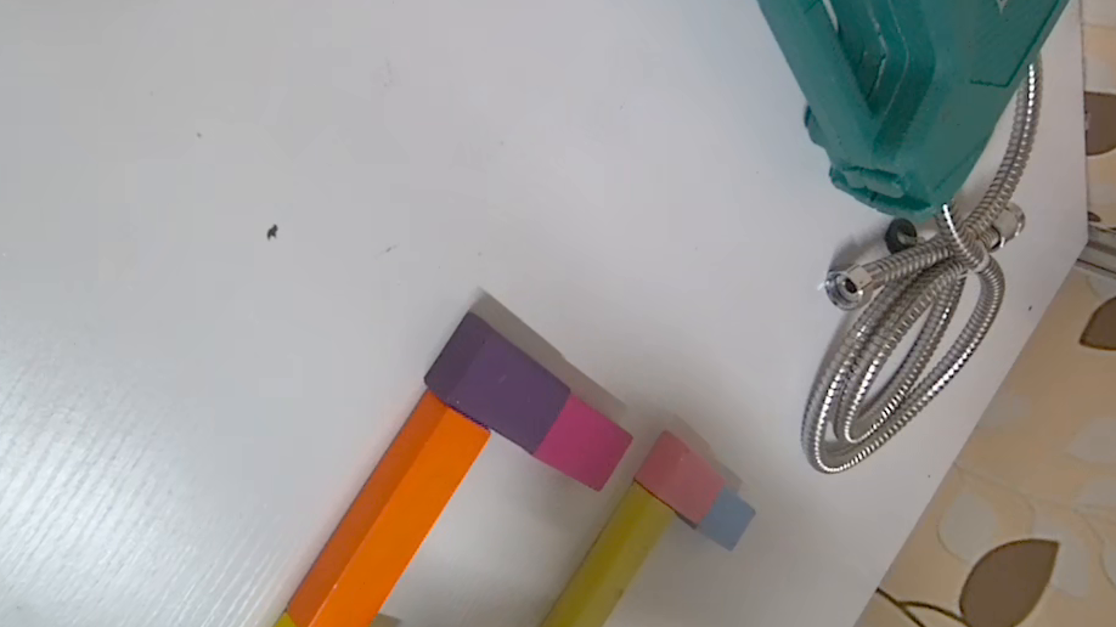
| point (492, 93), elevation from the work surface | 0.000 m. |
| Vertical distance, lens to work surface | 0.200 m. |
